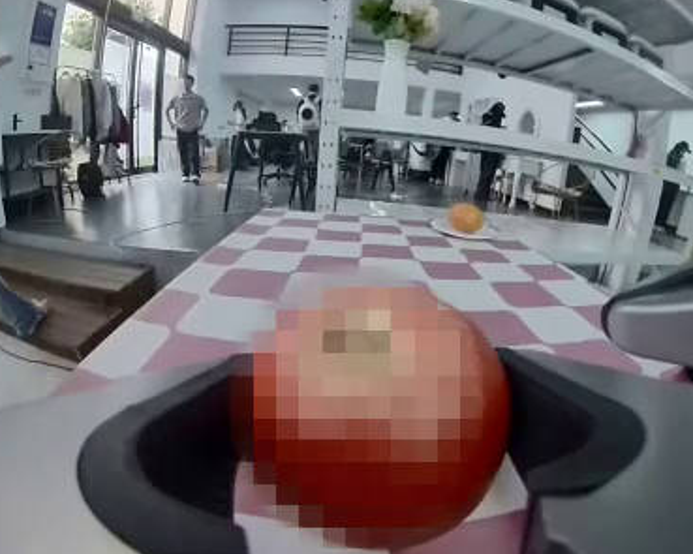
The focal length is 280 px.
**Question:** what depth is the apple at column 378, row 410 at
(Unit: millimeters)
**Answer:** In camera coordinates, the apple at column 378, row 410 has a depth of 70 millimeters.

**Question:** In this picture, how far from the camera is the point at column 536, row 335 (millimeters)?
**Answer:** In camera coordinates, the point at column 536, row 335 has a depth of 259 millimeters.

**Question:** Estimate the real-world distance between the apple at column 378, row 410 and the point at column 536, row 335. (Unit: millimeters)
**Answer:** The real-world distance between the apple at column 378, row 410 and the point at column 536, row 335 is approximately 267 millimeters.

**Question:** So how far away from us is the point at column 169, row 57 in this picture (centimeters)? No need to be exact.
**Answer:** The range from the camera to the point at column 169, row 57 is 361 centimeters.

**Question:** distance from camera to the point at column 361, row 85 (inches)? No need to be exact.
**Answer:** Measured from the camera, the point at column 361, row 85 is 205 inches away.

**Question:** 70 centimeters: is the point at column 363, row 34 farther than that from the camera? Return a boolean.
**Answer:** true

